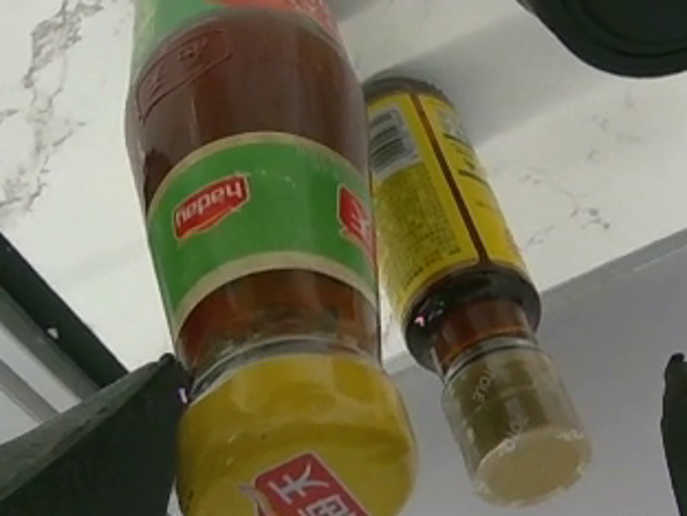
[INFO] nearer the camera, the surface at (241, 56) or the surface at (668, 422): The surface at (668, 422).
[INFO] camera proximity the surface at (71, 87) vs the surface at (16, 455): The surface at (16, 455).
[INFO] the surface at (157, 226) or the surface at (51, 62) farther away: The surface at (51, 62).
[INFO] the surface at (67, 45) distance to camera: 269 mm.
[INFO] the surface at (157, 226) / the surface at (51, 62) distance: 142 mm.
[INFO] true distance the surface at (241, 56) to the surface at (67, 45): 119 mm.
